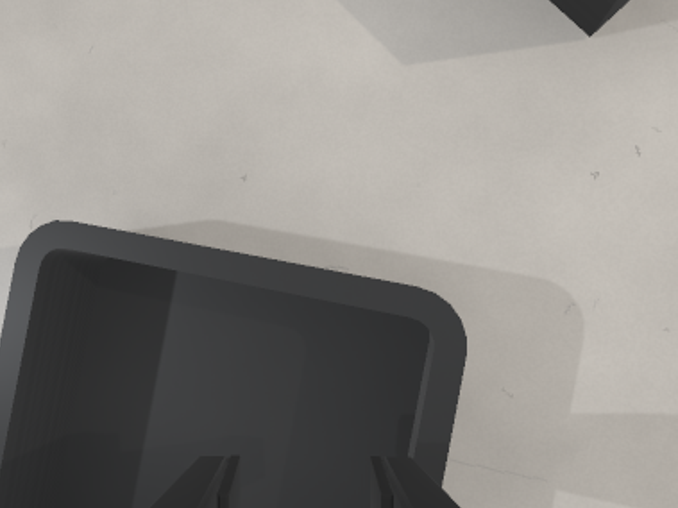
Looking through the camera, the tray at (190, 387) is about 156 millimeters away.
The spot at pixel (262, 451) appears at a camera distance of 153 millimeters.
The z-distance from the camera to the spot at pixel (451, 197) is 154 millimeters.
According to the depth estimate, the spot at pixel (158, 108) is 165 millimeters from the camera.
